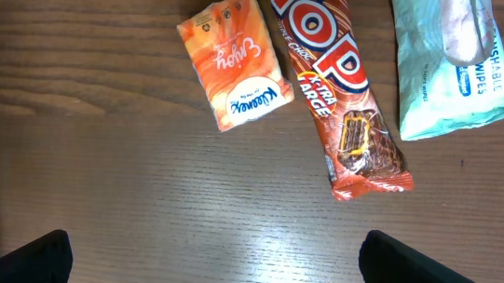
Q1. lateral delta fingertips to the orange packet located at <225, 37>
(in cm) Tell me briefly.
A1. Probably 0.7 cm to the right.

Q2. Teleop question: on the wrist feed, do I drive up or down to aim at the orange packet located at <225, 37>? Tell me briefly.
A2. Up.

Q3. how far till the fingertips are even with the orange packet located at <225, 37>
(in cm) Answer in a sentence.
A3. That'd be 12.1 cm.

